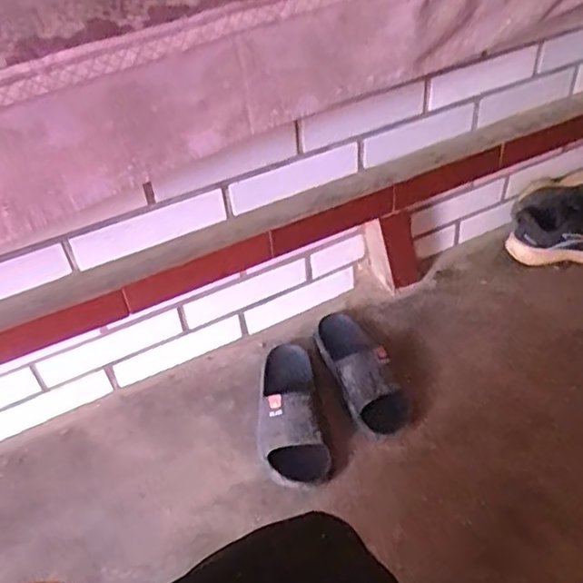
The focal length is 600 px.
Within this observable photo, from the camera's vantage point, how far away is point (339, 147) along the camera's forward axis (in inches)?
38.27

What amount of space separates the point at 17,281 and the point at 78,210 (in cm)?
16.6

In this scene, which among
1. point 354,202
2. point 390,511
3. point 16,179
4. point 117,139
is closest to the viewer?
point 16,179

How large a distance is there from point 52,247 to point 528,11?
0.775 meters

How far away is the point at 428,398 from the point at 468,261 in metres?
0.379

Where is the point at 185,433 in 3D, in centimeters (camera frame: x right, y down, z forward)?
(-17.5, 23.5, 99.5)

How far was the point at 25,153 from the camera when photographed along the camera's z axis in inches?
26.01

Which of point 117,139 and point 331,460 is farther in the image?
point 331,460

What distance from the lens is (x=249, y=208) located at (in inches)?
37.96

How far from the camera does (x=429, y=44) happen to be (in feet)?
2.771

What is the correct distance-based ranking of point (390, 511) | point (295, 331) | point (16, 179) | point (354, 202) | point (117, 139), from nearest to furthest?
point (16, 179) → point (117, 139) → point (390, 511) → point (354, 202) → point (295, 331)

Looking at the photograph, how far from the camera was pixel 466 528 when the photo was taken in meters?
0.846

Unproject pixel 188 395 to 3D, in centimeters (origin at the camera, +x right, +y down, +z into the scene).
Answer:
(-17.6, 17.7, 102.5)

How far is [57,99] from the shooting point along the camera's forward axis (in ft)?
2.227

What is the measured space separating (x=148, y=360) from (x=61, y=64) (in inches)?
21.50

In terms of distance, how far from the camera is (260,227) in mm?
940

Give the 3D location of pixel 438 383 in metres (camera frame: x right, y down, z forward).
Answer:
(0.238, 0.150, 0.977)

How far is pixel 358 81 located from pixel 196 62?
236 millimetres

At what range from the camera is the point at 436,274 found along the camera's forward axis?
1.192 m

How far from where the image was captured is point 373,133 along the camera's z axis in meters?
0.983

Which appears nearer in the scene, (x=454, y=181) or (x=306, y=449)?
(x=306, y=449)

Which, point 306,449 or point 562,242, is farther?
point 562,242

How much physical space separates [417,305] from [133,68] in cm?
67.4
